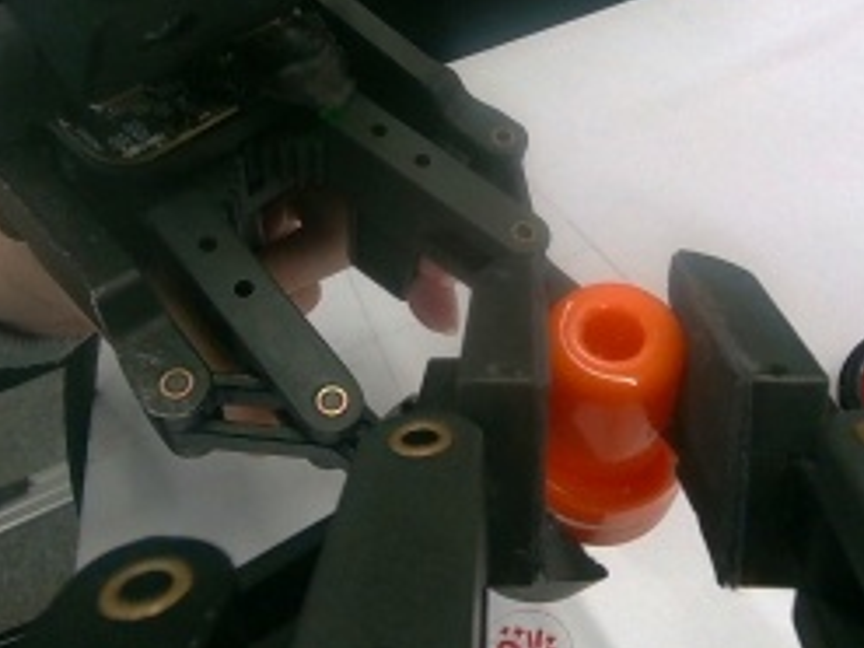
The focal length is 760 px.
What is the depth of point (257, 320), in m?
0.125
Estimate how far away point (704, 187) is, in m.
0.326
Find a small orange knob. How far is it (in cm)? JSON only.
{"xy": [617, 331], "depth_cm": 9.7}
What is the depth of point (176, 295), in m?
0.128
